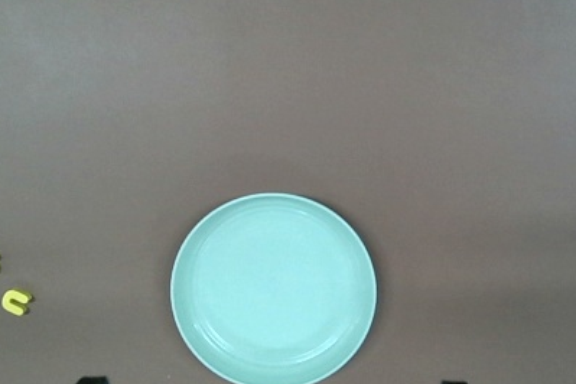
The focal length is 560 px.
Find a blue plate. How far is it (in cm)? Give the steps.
Pixel: (273, 275)
Edges: (171, 292), (376, 292)
Apparent size = 376 - 171 = 205 px
Real size ≈ 19.9 cm
Distance from the camera = focal length × real size / apparent size = 560 × 19.9 / 205 = 54.4 cm
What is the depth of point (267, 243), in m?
0.552
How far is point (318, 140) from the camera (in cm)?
54.3
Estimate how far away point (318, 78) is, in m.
0.535
